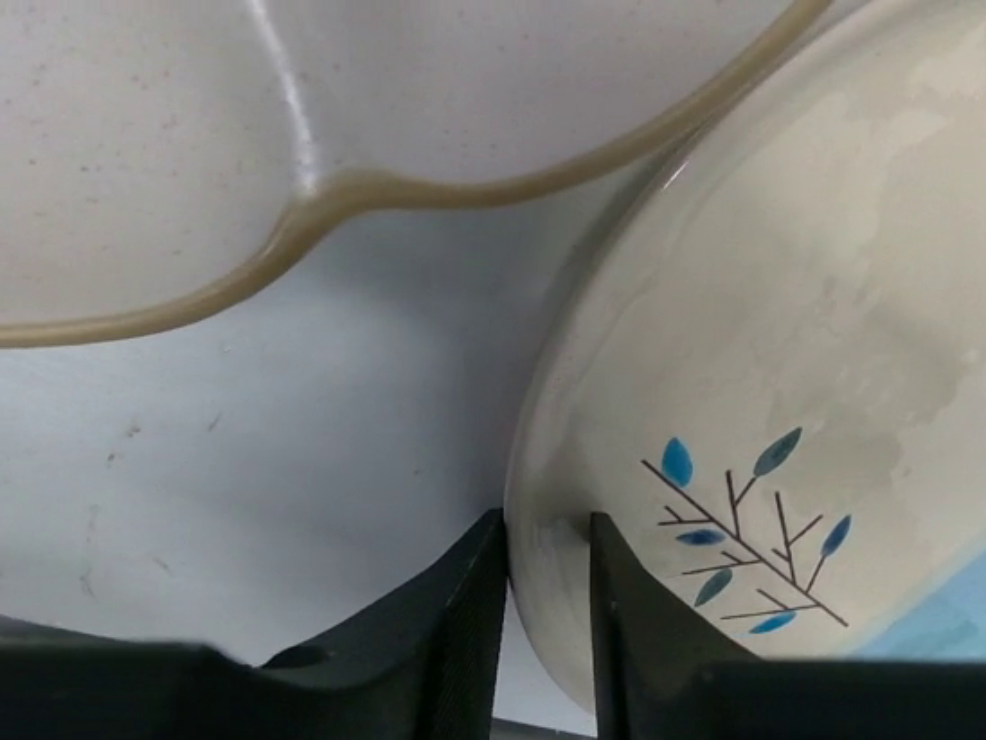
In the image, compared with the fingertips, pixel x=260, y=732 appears lower.
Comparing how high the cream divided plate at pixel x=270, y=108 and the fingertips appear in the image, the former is higher.
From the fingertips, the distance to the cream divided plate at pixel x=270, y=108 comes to 9 centimetres.
